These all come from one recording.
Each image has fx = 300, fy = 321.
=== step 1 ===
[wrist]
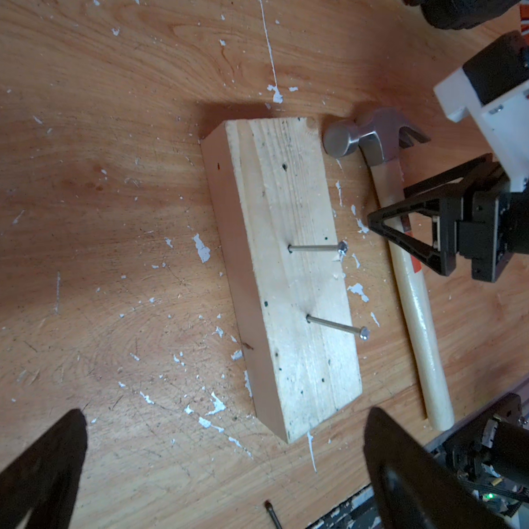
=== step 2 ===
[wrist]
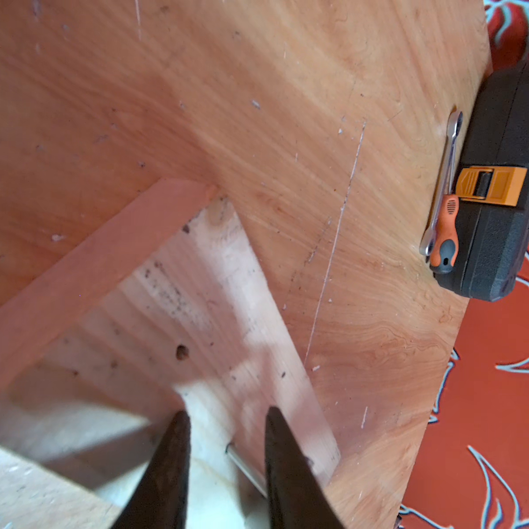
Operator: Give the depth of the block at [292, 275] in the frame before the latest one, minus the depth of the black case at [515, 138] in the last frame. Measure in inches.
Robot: -4.4
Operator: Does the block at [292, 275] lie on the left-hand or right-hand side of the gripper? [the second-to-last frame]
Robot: right
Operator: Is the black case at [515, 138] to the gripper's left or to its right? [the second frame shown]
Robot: right
